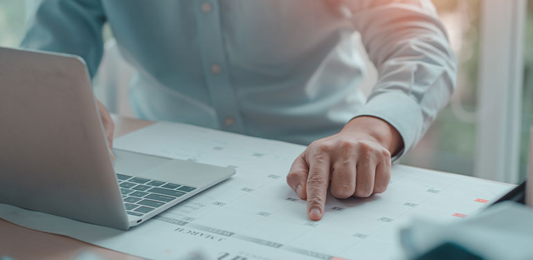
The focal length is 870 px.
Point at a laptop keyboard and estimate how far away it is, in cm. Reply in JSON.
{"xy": [148, 193], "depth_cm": 123.9}
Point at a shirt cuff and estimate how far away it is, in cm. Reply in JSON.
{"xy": [396, 115], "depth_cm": 139.0}
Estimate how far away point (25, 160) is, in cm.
113.9
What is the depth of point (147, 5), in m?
1.774
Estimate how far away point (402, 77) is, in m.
1.460
